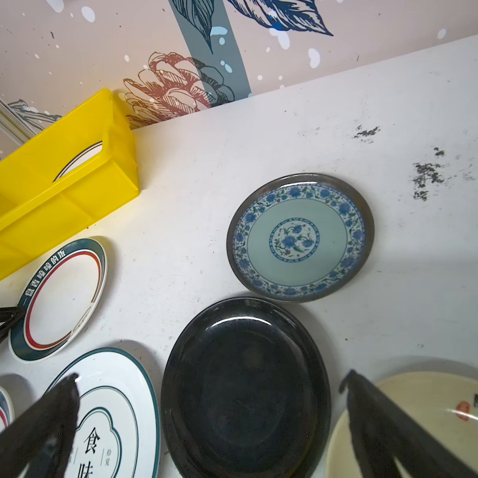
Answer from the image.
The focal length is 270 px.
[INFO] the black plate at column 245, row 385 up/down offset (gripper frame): 13.2 cm down
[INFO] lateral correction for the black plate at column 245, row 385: 2.8 cm right
